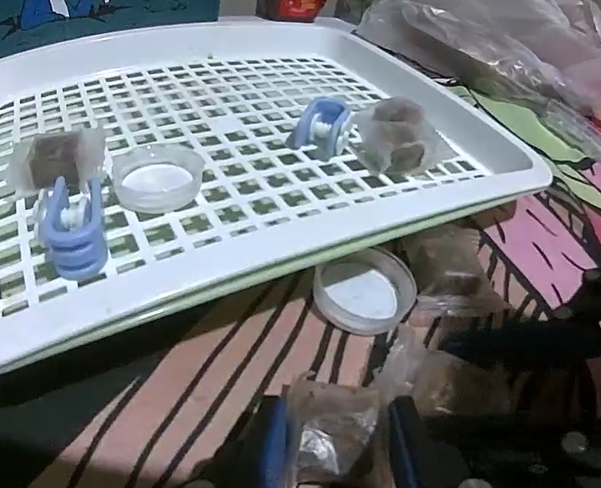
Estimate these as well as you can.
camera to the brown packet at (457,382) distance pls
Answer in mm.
136 millimeters
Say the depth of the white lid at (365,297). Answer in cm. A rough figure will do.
17 centimeters
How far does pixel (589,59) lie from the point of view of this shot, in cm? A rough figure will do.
36 centimeters
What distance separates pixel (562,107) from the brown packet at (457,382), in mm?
369 millimeters
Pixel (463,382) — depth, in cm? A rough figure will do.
14 centimeters
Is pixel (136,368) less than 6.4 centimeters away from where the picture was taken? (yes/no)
no
